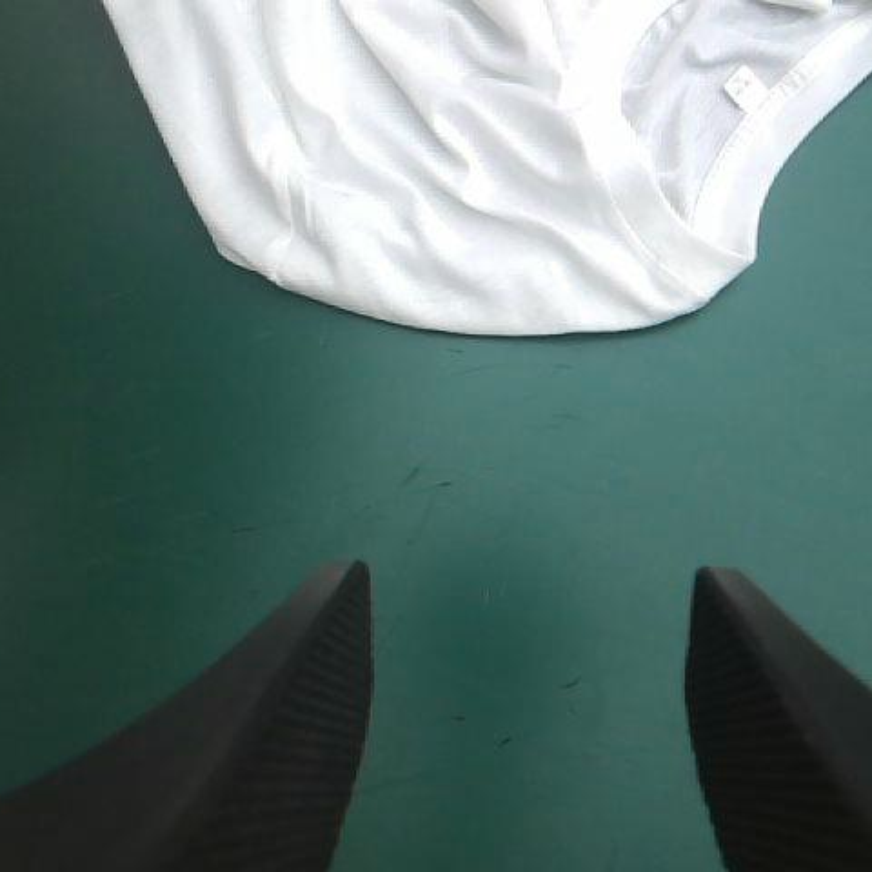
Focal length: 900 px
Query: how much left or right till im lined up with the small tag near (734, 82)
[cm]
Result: right by 9.3 cm
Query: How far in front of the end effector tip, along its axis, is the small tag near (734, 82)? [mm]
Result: 322 mm
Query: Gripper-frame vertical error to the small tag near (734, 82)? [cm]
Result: up by 6.1 cm
